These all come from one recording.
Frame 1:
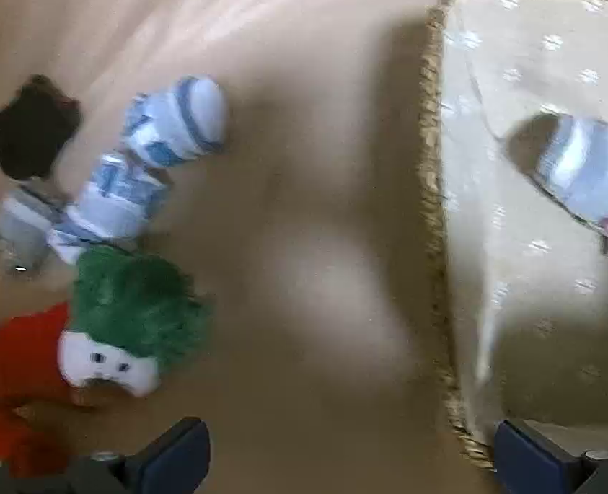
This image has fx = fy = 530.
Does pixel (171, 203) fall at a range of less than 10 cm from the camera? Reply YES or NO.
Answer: NO
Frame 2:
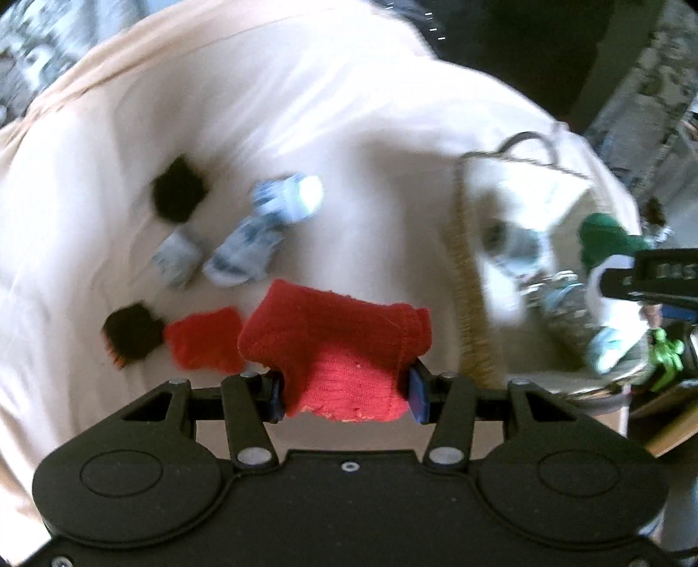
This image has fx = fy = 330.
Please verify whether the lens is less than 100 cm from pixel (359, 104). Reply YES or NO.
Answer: YES
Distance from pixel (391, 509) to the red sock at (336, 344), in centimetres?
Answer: 7.7 cm
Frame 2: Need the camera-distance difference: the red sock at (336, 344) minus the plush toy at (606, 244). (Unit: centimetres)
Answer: -8.7 cm
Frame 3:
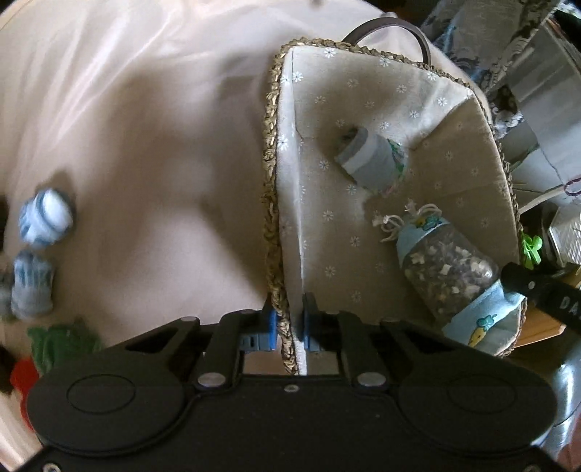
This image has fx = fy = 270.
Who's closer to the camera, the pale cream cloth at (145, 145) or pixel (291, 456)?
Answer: pixel (291, 456)
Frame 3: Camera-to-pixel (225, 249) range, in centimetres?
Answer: 20.6 cm
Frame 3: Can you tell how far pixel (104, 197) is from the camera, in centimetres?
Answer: 19.9 cm
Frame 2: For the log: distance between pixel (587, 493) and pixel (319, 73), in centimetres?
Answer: 48.6 cm
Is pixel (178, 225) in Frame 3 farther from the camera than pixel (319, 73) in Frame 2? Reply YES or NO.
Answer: NO
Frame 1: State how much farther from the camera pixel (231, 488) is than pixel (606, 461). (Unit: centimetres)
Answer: 16.2 cm
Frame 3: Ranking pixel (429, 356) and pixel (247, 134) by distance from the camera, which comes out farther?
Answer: pixel (247, 134)
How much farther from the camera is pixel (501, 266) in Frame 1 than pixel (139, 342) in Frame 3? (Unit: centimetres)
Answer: 19.7 cm
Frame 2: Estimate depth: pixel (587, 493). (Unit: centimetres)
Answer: 4.0 cm
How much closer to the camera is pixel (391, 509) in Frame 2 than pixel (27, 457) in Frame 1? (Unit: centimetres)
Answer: 21.2 cm
